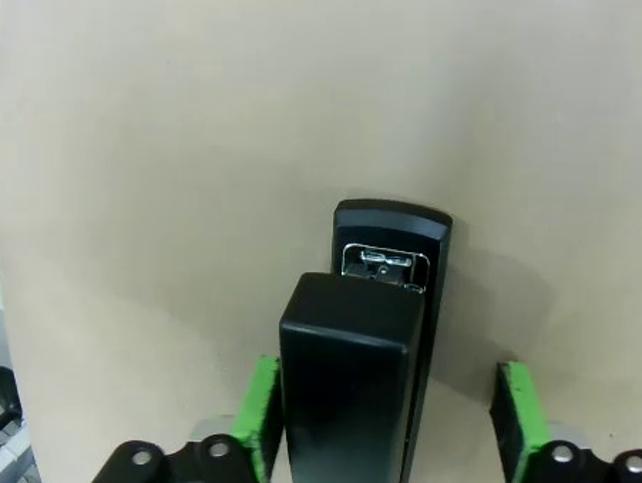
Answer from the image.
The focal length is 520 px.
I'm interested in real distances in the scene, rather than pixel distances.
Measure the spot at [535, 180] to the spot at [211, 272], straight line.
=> 4.2 inches
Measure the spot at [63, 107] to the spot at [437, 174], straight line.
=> 5.3 inches
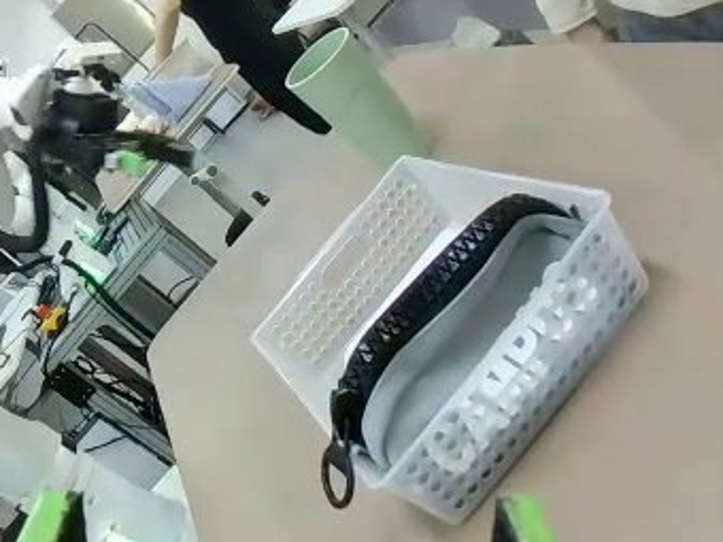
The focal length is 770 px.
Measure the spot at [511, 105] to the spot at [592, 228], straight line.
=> 14.6 inches
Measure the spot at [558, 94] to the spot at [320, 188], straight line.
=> 15.4 inches
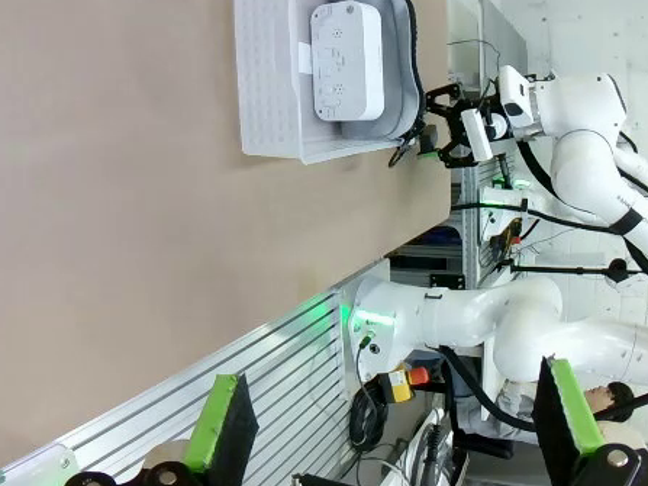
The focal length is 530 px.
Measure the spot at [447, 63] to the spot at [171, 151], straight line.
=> 30.6 inches
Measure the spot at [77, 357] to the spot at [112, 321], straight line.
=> 1.6 inches
